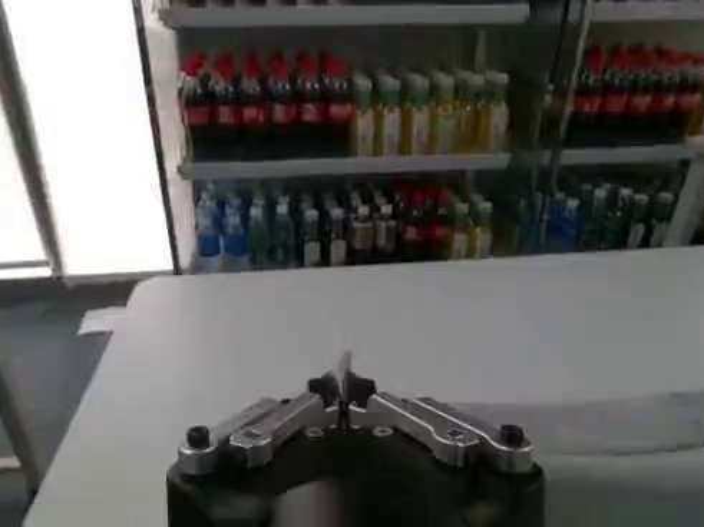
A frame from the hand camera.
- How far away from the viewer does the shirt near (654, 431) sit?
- 340mm
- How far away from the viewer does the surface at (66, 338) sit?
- 1673mm
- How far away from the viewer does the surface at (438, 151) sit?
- 1299mm
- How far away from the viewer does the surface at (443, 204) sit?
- 1354mm
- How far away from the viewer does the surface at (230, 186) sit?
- 1435mm
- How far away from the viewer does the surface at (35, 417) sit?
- 1340mm
